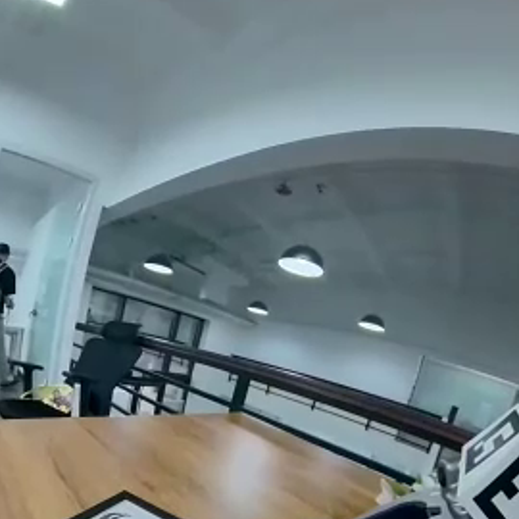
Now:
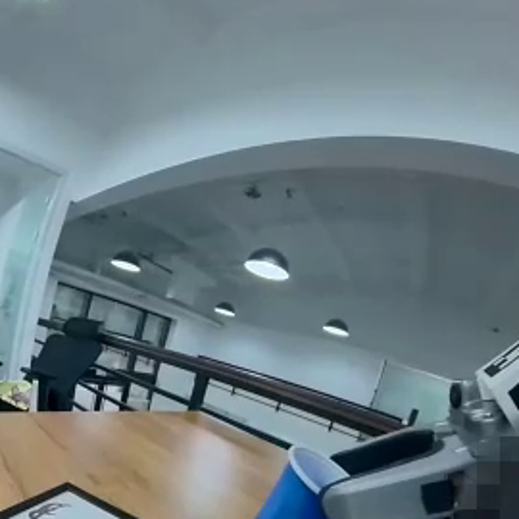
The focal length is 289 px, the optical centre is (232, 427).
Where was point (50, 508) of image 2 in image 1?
[110, 518]
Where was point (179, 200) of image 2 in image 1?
[209, 201]
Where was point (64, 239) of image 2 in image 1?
[97, 244]
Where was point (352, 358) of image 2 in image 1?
[389, 354]
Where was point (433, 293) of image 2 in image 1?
[471, 285]
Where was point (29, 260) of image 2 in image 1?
[64, 266]
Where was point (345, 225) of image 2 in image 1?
[377, 219]
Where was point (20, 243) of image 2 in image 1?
[54, 249]
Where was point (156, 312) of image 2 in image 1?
[189, 313]
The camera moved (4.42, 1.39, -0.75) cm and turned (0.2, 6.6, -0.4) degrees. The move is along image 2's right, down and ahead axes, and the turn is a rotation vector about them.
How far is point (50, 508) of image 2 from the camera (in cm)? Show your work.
Same point in image 1: (110, 518)
Lens distortion: too large to triangulate
Depth ~ 37.4 cm
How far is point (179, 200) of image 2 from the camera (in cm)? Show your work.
Same point in image 1: (209, 201)
Lens distortion: too large to triangulate
Depth ~ 365.6 cm
